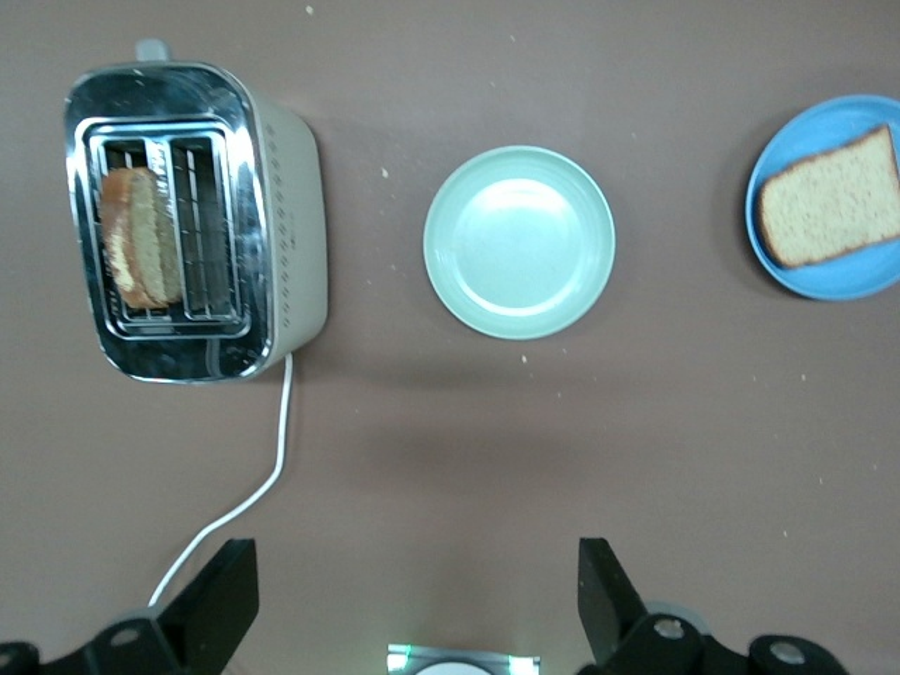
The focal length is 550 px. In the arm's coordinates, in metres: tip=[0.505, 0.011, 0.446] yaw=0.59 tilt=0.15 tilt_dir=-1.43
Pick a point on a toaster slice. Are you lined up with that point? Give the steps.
Toaster slice: pixel (134, 239)
Going straight down, the gripper lands at: (471, 311)
Gap right in the image ≈ -0.233 m
Gap up in the image ≈ 0.089 m
Image right, in the arm's axes = (cos(yaw), sin(yaw)) = (cos(0.59), sin(0.59)) = (0.831, 0.556)
Image up, in the arm's axes = (-sin(yaw), cos(yaw)) = (-0.556, 0.831)
Move = gap right · image right + gap up · image up = -0.233 · (0.831, 0.556) + 0.089 · (-0.556, 0.831) = (-0.243, -0.056) m
Target = tip + move = (0.505, 0.011) + (-0.243, -0.056) = (0.262, -0.045) m
Length of the move = √((-0.243)² + (-0.056)²) = 0.249 m
Lined up (within 0.02 m)? 0.249 ≥ 0.02, so no
